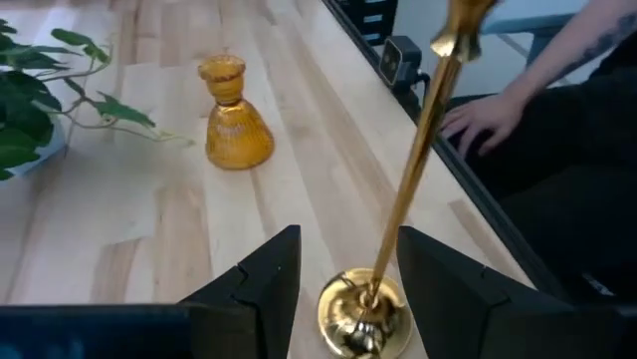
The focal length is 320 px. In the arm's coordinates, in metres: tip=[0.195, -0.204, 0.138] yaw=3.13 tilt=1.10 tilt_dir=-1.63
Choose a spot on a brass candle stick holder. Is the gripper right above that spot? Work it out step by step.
Brass candle stick holder: at (365, 324)
Going straight down, the gripper lands at: (315, 357)
Gap right in the image: about 0.033 m
Gap up in the image: about 0.018 m
Image right, in the arm's axes = (cos(yaw), sin(yaw)) = (cos(3.13), sin(3.13)) = (-1.000, 0.012)
Image up, in the arm's axes = (-sin(yaw), cos(yaw)) = (-0.012, -1.000)
Move = gap right * image right + gap up * image up = 0.033 * (-1.000, 0.012) + 0.018 * (-0.012, -1.000) = (-0.033, -0.018) m
New position = tip + move = (0.195, -0.204) + (-0.033, -0.018) = (0.162, -0.222) m
Distance to move = sqrt((-0.033)^2 + (-0.018)^2) = 0.038 m
Lined up (within 0.02 m)? 0.038 >= 0.02, so no
